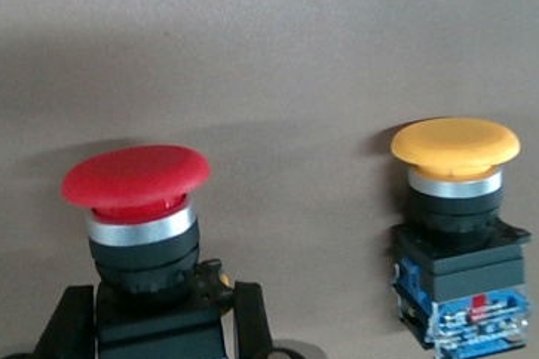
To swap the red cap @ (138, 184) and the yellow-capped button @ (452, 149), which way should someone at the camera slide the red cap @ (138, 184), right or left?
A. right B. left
A.
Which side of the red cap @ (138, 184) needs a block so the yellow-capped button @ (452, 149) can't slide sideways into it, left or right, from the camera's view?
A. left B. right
B.
